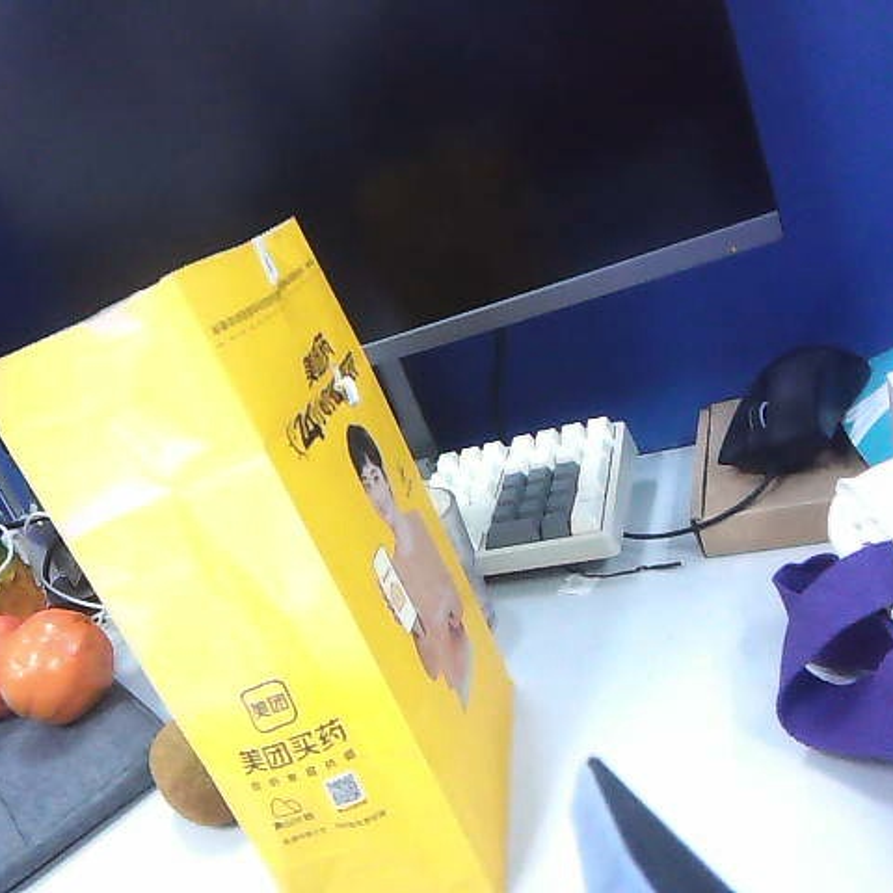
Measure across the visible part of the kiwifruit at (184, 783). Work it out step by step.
Actual size: about 5.9 cm
Endpoints: (155, 737), (212, 826)
Size in the image = sqrt((212 - 155)^2 + (826 - 737)^2) = 106 px
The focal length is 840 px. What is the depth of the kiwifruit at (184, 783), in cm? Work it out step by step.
Depth = focal length * actual size / size in the image = 840 * 5.9 / 106 = 46.8 cm
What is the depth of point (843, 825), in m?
0.320
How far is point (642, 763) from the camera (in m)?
0.387
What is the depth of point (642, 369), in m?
0.651
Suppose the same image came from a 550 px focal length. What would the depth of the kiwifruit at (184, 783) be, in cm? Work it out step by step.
Depth = focal length * actual size / size in the image = 550 * 5.9 / 106 = 30.6 cm
